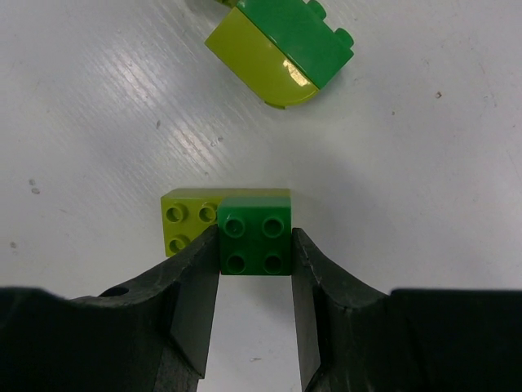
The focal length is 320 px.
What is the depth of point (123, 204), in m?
0.179
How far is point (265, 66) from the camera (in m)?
0.128
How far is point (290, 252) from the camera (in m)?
0.135
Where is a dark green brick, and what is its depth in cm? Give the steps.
Location: (254, 224)
Opposite edges: (254, 197), (254, 274)
Span in the image = 274 - 197 = 77 px
Real span ≈ 3.4 cm
Distance = focal length × real span / span in the image = 320 × 3.4 / 77 = 14.1 cm
